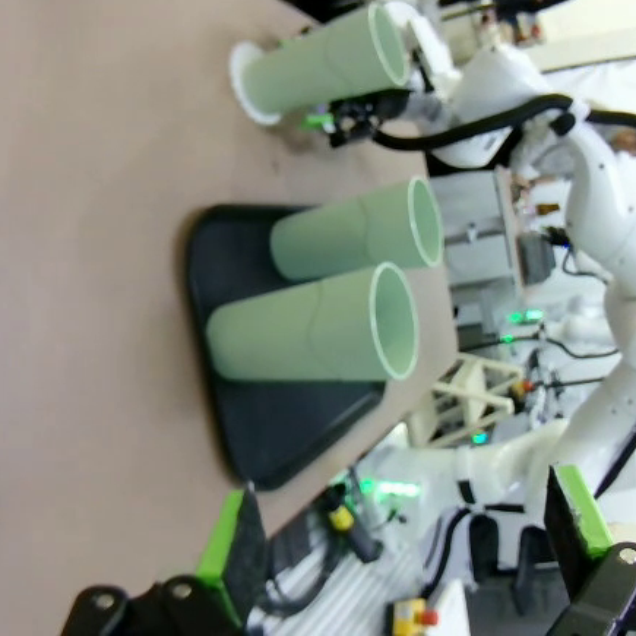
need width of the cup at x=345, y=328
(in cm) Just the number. 7.2
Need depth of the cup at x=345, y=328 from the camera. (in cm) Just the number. 36.4
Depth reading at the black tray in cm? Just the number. 50.5
